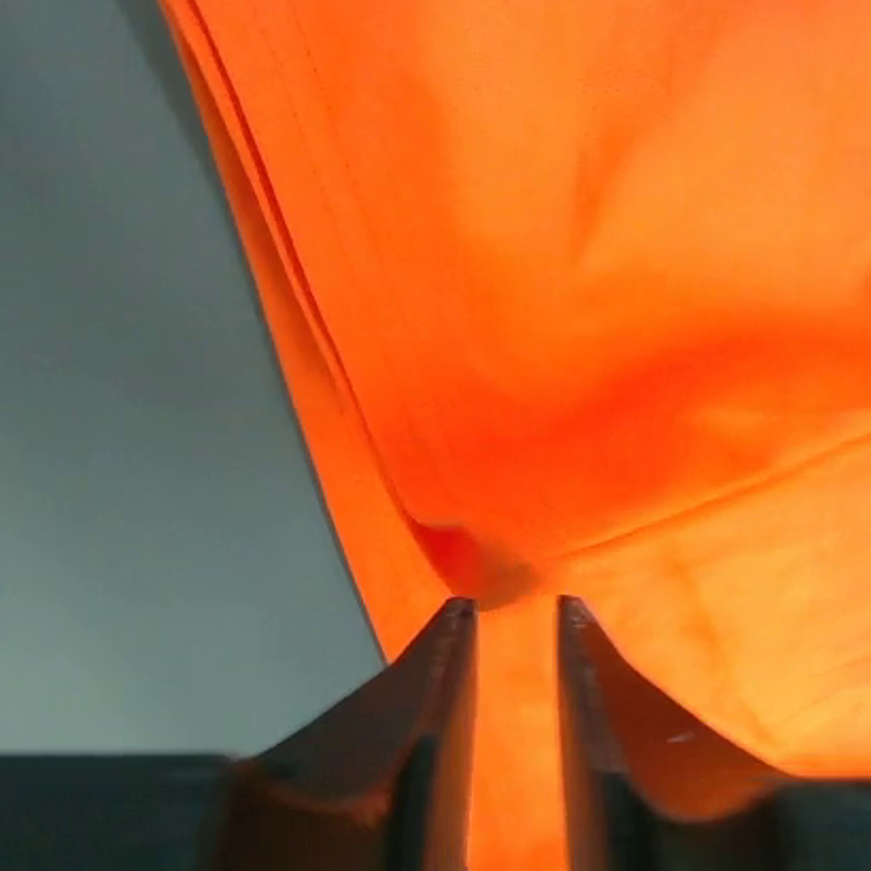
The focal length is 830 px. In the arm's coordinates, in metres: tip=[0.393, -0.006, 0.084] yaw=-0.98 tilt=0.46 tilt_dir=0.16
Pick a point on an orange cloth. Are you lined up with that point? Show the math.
Orange cloth: pixel (744, 323)
Where the gripper would land: (462, 473)
Gap right in the image ≈ 0.071 m
Gap up in the image ≈ 0.034 m
Image right, in the arm's axes = (cos(yaw), sin(yaw)) = (cos(-0.98), sin(-0.98)) = (0.557, -0.830)
Image up, in the arm's axes = (-sin(yaw), cos(yaw)) = (0.830, 0.557)
Move = gap right * image right + gap up * image up = 0.071 * (0.557, -0.830) + 0.034 * (0.830, 0.557) = (0.068, -0.040) m
Target = tip + move = (0.393, -0.006) + (0.068, -0.040) = (0.461, -0.046) m
Distance to move = sqrt(0.068^2 + (-0.040)^2) = 0.079 m
Lined up (within 0.02 m)? 0.079 >= 0.02, so no
